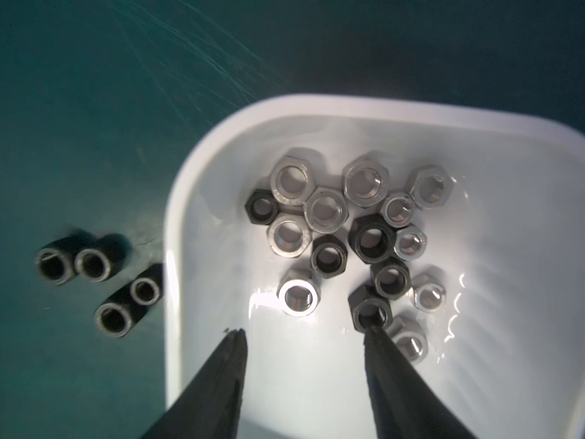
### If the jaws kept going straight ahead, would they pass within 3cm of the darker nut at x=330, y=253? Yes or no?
Yes.

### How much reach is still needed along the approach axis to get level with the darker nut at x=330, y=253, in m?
Around 0.058m forward.

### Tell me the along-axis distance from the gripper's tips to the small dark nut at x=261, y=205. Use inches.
2.6in forward.

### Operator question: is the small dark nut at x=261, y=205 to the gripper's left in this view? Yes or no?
Yes.

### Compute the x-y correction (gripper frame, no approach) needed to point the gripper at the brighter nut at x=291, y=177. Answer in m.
Go 0.005m left and 0.045m up.

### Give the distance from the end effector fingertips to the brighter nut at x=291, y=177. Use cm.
Around 8.0cm to the brighter nut at x=291, y=177.

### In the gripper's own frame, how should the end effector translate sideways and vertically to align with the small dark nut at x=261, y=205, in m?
Go 0.022m left and 0.030m up.

